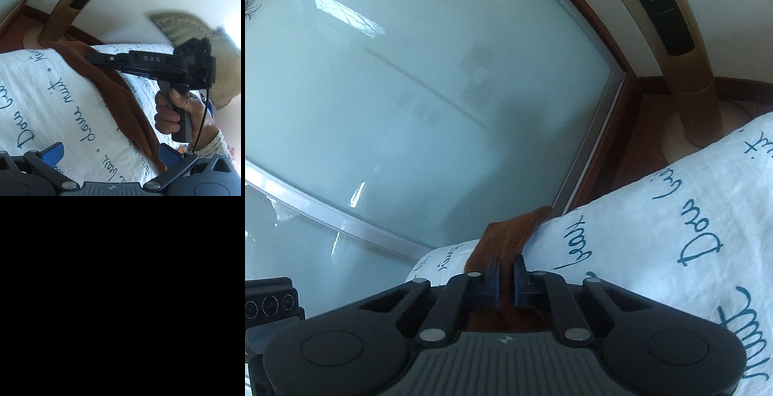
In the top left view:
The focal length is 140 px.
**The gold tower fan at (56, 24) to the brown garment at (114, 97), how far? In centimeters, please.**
It comes to 65.7cm.

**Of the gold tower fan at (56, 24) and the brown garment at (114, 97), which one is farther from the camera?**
The gold tower fan sits farther back.

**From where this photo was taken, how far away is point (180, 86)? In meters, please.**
It's roughly 0.194m from the lens.

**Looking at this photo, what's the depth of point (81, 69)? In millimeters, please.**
Its depth is about 200mm.

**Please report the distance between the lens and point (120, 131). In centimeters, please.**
The depth is 23.6cm.

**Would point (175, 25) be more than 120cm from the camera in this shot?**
No

